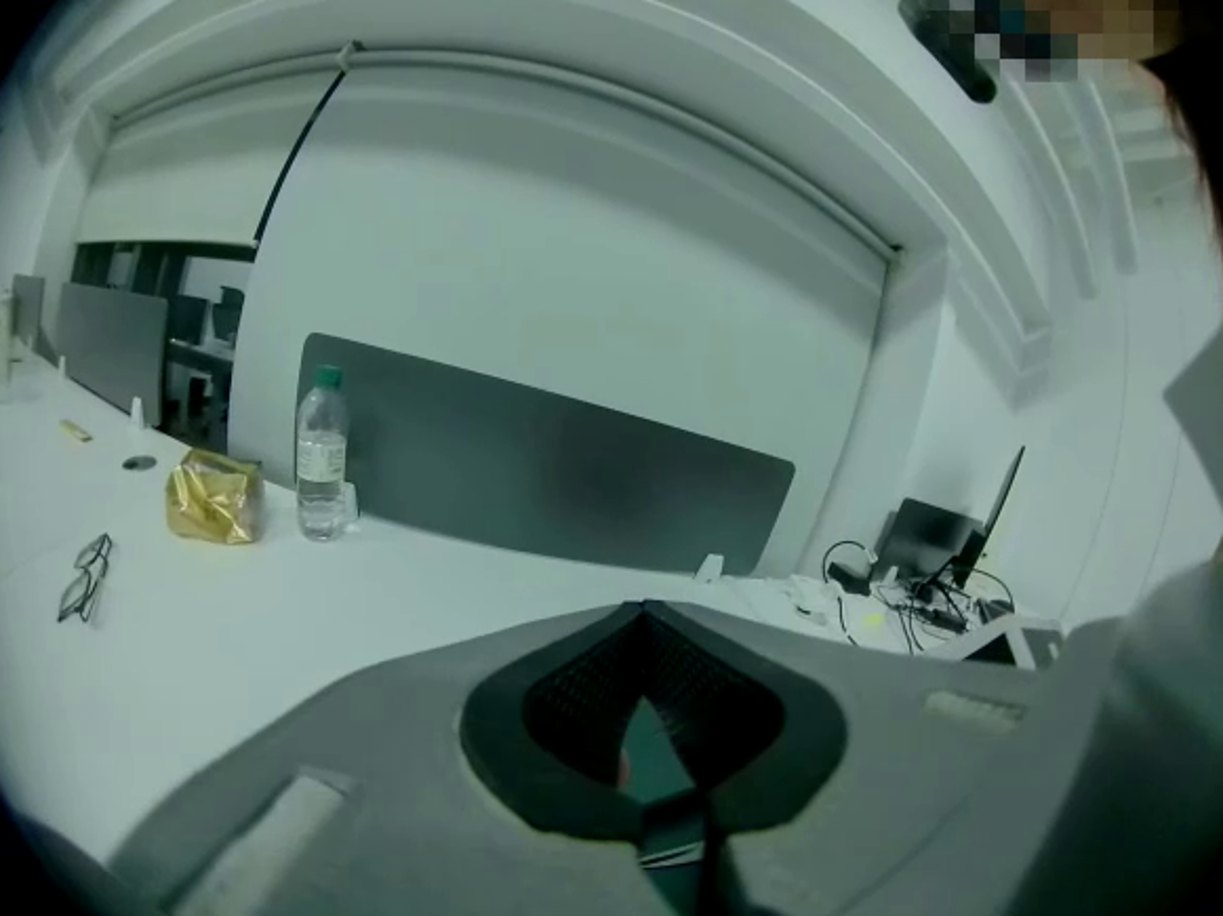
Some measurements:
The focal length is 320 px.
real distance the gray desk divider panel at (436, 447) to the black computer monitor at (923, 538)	121.1 centimeters
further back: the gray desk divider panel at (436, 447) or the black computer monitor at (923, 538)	The black computer monitor
